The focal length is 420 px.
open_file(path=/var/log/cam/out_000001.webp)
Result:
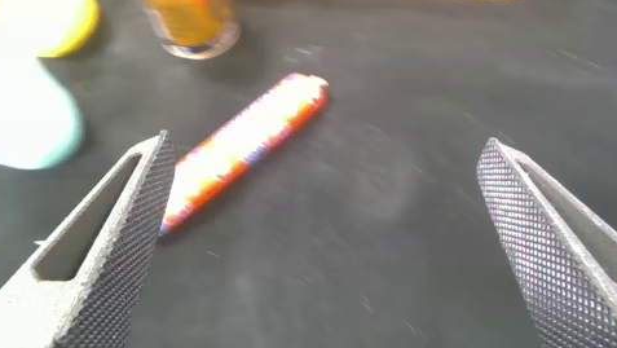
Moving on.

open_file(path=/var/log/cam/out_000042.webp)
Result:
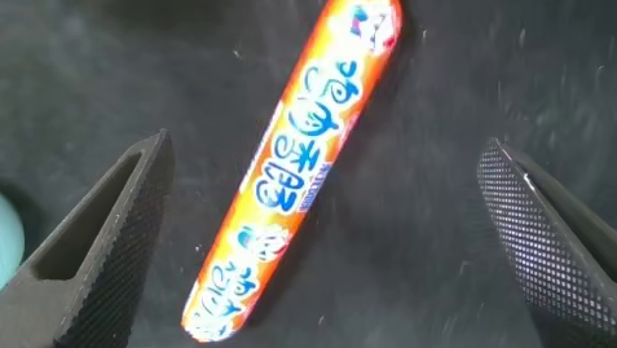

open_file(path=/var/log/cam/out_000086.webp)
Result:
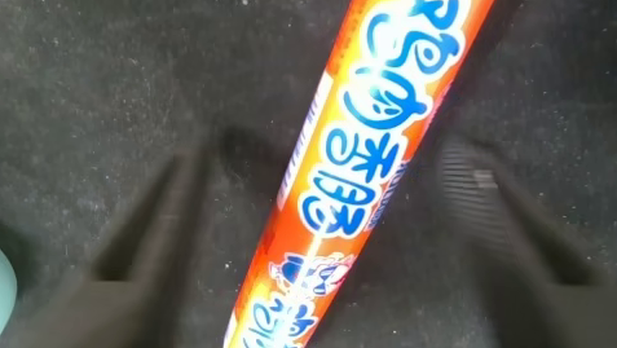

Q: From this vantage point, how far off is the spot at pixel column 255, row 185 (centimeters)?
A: 13.3
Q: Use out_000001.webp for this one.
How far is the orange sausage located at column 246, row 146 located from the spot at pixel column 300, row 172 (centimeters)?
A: 4.4
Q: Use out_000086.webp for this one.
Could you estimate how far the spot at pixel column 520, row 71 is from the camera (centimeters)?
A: 10.8
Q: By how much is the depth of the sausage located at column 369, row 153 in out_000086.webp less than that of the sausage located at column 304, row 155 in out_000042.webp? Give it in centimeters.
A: 5.2
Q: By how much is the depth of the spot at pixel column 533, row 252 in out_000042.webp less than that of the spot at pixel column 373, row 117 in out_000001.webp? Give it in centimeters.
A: 22.6
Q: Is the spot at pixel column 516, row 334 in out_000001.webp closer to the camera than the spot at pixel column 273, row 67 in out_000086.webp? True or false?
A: False.
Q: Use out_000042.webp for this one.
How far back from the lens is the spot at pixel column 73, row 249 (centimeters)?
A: 8.5
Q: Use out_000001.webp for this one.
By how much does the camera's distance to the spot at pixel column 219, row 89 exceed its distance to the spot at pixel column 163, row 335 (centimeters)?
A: 8.4
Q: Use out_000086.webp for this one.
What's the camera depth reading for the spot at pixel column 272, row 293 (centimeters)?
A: 12.7
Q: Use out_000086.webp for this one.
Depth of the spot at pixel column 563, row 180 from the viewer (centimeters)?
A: 12.1
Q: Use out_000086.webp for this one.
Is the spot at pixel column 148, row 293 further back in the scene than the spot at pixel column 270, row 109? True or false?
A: False.
